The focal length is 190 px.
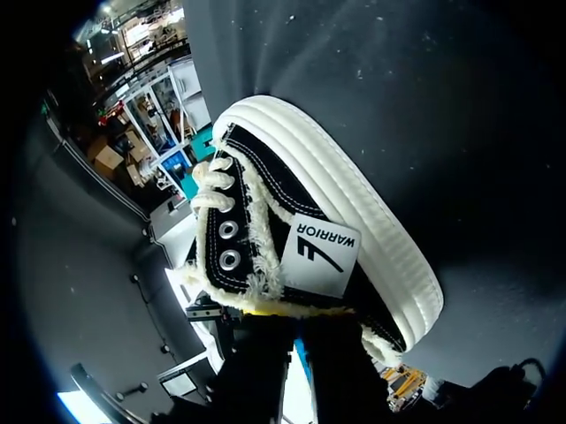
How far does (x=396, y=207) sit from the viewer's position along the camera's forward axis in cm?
9.0

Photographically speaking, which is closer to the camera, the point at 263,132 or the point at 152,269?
the point at 263,132

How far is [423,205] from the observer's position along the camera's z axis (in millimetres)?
72

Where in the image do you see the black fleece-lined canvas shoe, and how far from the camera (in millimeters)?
[309, 221], 89 millimeters

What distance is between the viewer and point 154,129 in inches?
79.48

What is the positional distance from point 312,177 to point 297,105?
0.059m

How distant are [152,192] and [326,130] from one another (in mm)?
4122

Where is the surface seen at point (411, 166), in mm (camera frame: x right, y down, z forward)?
(51, -26, 67)

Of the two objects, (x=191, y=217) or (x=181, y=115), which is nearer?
(x=181, y=115)

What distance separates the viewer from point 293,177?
0.098 meters

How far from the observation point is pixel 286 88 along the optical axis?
0.104 meters

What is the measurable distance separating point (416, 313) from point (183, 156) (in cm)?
334.7

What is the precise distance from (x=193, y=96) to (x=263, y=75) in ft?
4.829

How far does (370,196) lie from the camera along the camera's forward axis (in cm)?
8.6

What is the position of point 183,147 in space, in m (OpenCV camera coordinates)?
(-1.774, -1.241, 2.374)

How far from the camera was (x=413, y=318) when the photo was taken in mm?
66

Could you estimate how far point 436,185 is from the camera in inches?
2.37

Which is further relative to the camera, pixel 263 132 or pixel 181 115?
pixel 181 115
